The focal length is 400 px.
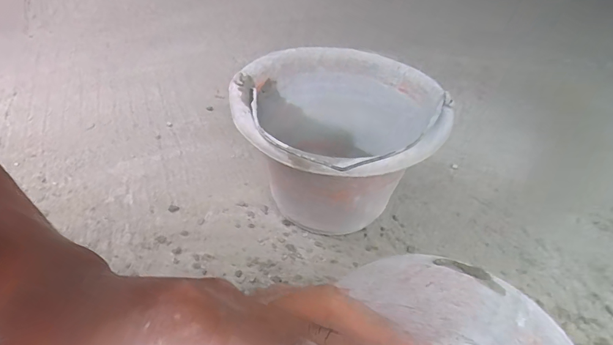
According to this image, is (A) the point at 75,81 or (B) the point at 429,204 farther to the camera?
(A) the point at 75,81

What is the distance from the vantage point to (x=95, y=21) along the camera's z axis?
91.6 centimetres

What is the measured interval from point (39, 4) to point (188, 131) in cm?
63.7

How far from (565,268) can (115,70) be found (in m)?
0.797

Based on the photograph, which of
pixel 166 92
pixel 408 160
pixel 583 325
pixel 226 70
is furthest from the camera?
pixel 226 70

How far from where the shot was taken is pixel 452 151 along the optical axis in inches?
26.19

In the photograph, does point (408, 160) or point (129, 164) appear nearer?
point (408, 160)

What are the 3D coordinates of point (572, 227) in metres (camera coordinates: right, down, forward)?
(0.367, 0.076, 0.551)

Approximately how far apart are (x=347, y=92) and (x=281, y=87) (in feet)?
0.321

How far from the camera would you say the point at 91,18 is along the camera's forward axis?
927 millimetres

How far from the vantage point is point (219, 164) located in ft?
1.938

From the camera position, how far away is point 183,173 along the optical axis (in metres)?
0.566

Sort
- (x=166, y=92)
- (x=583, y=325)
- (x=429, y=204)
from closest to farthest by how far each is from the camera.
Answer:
(x=583, y=325) → (x=429, y=204) → (x=166, y=92)

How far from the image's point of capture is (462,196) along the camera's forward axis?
578mm

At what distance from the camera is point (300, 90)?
55.3cm

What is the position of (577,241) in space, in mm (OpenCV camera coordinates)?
(362, 92, 533)

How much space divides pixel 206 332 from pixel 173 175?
469 millimetres

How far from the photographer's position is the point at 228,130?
65.4 cm

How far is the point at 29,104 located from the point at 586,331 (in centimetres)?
85.7

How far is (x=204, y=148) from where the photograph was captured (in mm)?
613

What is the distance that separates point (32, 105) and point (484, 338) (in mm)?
756

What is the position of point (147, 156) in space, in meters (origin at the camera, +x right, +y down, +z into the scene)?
(-0.237, -0.023, 0.594)

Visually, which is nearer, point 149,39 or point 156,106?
point 156,106
